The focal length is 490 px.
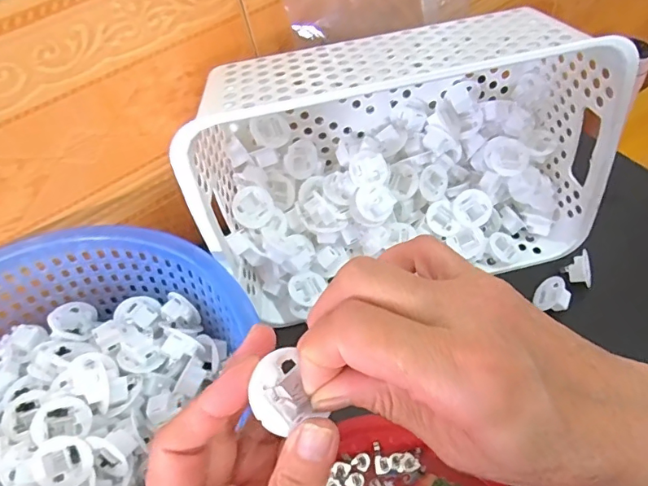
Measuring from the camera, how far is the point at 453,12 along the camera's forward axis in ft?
1.399

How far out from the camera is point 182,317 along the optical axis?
15.65 inches

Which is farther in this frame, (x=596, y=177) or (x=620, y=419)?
(x=596, y=177)

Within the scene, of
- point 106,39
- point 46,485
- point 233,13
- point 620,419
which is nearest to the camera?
point 620,419

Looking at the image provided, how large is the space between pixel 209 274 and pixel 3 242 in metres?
0.162

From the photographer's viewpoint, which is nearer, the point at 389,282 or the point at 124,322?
the point at 389,282

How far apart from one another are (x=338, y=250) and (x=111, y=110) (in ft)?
0.664

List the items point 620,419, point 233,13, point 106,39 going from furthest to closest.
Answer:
point 233,13, point 106,39, point 620,419

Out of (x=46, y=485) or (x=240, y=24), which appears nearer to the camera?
(x=46, y=485)

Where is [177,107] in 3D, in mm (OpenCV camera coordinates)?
(-115, -108, 407)

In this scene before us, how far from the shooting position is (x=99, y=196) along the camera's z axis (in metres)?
0.420

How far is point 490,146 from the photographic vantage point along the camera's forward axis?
426 mm

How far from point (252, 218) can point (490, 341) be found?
283mm

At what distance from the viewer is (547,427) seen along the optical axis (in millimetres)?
148

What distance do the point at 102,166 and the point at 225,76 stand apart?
0.126 m

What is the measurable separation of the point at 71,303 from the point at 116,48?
0.674ft

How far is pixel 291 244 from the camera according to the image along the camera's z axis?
40.8 centimetres

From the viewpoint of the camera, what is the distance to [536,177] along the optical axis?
42.0 centimetres

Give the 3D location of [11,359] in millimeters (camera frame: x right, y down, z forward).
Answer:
(-227, 86, 388)

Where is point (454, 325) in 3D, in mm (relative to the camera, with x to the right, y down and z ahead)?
(42, 26, 153)

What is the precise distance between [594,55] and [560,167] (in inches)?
4.44

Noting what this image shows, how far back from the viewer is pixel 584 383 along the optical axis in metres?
0.159

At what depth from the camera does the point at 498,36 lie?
33.9 centimetres
